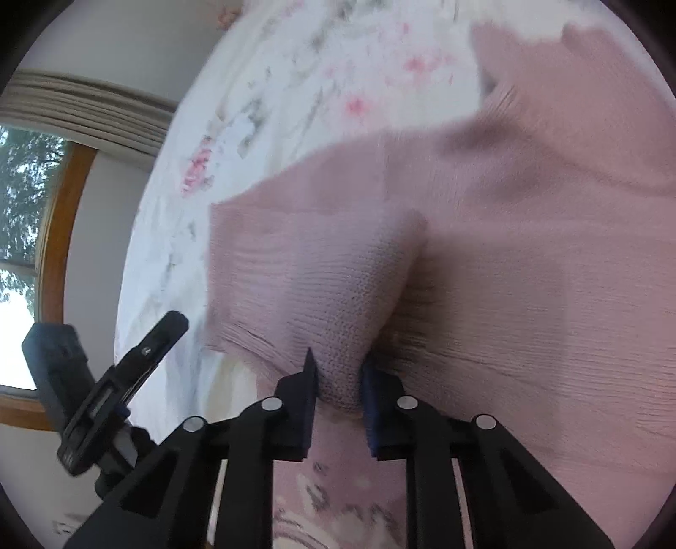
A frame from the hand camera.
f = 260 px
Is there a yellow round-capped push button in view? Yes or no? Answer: no
